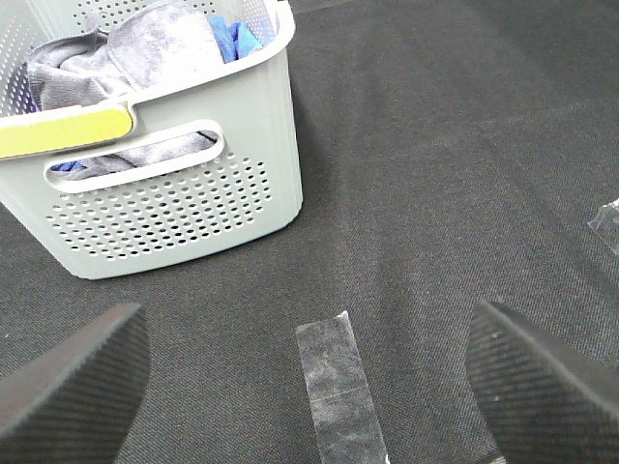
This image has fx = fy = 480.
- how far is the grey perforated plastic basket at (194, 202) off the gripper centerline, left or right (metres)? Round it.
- left by 0.09 m
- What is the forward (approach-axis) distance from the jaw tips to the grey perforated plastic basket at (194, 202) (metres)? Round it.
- 0.26 m
